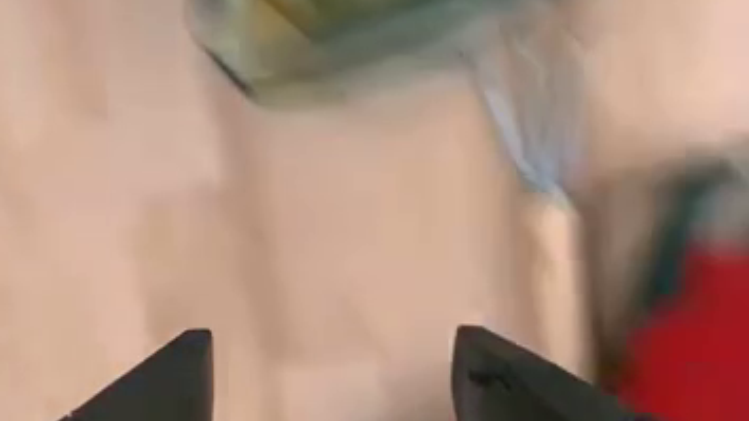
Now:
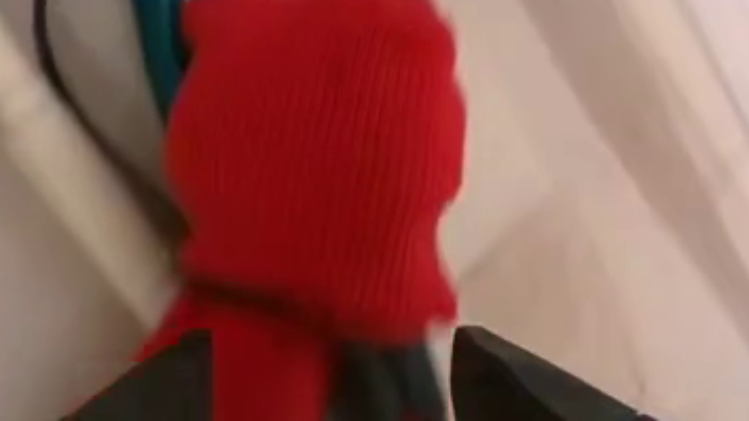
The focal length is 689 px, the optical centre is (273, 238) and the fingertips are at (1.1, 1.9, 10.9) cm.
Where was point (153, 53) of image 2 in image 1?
[655, 270]
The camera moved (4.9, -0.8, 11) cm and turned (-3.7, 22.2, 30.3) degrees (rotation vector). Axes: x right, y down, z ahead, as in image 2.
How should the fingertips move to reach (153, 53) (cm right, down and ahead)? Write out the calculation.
In image 1: (655, 270)
Lens distortion: small
With the camera's turn undone = (655, 270) rotated by (3.7, -22.2, -30.3) degrees = (325, 115)
Disparity in x = 325 - 153 = 172 px
Pixels from centre = 325 - 273 = 52 px
Depth = (focal length * move right - pixels from centre * move ahead) / disparity = (689 * 4.9 - 52 * 11) / 172 = (3376.1 - 572) / 172 = 2804.1 / 172 = 16.3 cm
Right of the camera = (x - centre x) * depth / focal length = (153 - 273) * 16.3 / 689 = -2.8 cm
Down from the camera = (y - centre y) * depth / focal length = (53 - 238) * 16.3 / 689 = -4.4 cm
From the fingertips = (right, down, depth) - fingertips = (-2.8, -4.4, 16.3) - (1.1, 1.9, 10.9) = (-3.9, -6.3, 5.4) cm
Is that point where the fingertips would close? no
